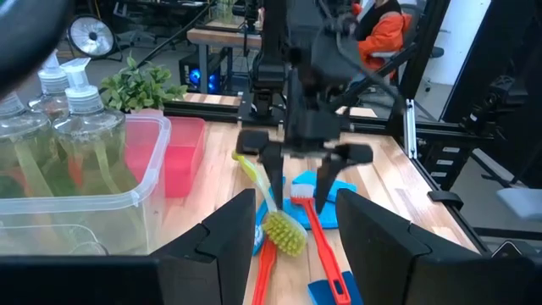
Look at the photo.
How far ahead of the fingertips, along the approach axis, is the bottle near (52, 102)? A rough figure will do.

Close to 18 cm.

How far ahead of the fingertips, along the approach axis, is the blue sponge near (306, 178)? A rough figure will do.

Close to 34 cm.

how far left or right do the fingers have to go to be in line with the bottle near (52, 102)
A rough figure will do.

Approximately 23 cm to the left.

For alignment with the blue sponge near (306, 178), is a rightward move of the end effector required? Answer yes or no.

Yes

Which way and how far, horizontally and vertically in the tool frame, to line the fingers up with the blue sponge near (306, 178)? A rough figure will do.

It's 5 cm to the right and 15 cm down.

